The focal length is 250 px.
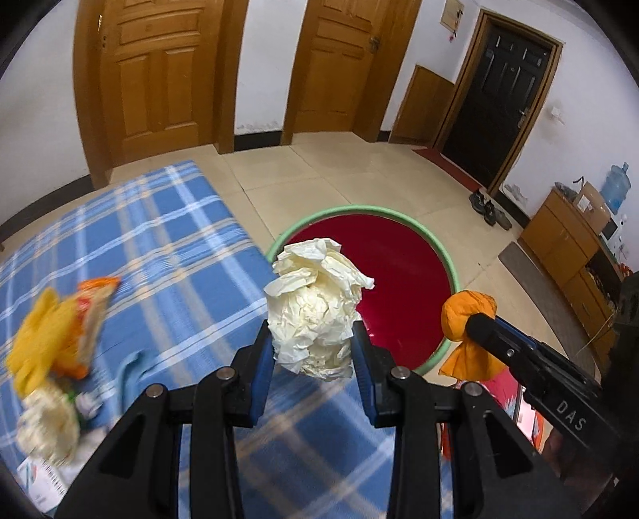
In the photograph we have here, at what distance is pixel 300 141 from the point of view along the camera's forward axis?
174.8 cm

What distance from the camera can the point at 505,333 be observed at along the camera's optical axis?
4.41 inches

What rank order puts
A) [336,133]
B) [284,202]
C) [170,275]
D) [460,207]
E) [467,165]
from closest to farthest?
1. [170,275]
2. [284,202]
3. [460,207]
4. [336,133]
5. [467,165]

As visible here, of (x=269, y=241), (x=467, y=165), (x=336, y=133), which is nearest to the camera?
(x=269, y=241)

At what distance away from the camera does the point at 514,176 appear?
1.71 metres

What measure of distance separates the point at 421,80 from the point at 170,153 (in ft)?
7.36

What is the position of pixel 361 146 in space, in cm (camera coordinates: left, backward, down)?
(-38.6, -193.9, -102.4)

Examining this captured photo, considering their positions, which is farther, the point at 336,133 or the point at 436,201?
the point at 336,133

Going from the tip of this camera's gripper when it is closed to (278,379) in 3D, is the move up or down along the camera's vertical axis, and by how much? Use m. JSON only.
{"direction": "down", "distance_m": 0.048}

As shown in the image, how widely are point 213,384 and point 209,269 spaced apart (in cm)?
15.6

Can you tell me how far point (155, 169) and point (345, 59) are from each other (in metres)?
1.66

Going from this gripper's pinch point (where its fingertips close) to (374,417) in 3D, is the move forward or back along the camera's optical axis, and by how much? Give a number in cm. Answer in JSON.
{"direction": "back", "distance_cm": 6.6}

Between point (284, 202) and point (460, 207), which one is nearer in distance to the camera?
point (284, 202)

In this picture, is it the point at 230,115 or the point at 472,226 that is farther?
the point at 472,226

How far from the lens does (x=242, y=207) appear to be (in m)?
1.13

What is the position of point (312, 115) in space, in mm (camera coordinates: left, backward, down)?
(36, -1798, -1245)

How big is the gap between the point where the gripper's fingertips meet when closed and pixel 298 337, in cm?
3.0

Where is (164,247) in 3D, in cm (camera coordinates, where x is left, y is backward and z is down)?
(15.3, -21.3, -1.7)

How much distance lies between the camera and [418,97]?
183.7 centimetres

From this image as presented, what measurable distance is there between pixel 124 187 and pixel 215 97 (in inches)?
55.80

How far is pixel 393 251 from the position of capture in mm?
365

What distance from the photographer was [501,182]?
1.88 m

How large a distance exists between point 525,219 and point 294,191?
222.9cm

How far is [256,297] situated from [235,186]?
46.76 inches

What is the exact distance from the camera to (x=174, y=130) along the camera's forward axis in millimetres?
1271

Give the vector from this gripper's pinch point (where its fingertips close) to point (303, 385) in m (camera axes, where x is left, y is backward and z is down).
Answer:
(0.010, -0.032, 0.053)

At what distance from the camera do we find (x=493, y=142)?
186.1 centimetres
